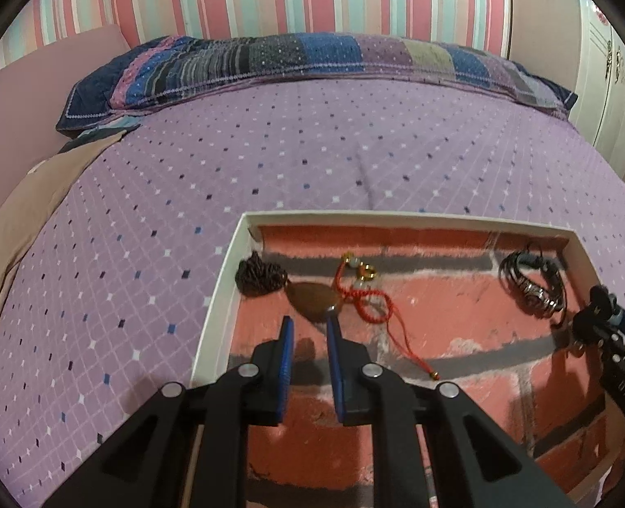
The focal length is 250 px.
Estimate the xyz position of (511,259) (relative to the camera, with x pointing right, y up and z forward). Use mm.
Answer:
(174, -4, 171)

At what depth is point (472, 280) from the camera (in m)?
0.17

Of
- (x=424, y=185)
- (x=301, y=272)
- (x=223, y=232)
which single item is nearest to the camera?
(x=301, y=272)

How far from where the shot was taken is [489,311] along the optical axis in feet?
0.50

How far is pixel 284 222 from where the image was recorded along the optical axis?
0.19 meters

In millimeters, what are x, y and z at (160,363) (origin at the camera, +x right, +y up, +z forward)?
(-107, -77, 143)

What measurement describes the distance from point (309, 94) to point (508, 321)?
561 mm

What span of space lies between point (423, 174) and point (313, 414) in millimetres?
259

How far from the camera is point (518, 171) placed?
274mm

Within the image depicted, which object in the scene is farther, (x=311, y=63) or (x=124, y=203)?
(x=311, y=63)

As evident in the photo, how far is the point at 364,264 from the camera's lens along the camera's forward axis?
18.4 cm

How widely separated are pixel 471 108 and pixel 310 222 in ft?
1.94

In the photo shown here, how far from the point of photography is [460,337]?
14.4 cm

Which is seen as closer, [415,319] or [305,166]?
[415,319]

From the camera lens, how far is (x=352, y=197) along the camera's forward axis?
242mm

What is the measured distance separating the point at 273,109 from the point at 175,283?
39.9 cm

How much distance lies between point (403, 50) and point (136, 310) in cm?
88.8

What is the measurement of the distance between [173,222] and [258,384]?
0.22 metres

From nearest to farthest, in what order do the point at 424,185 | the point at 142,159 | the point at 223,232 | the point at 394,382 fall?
the point at 394,382 → the point at 223,232 → the point at 424,185 → the point at 142,159

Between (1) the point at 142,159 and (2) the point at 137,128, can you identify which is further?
(2) the point at 137,128

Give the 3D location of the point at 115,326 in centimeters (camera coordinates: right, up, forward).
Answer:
(-16.4, -6.1, 15.8)

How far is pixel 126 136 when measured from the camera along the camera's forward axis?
0.47m

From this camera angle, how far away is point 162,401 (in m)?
0.05
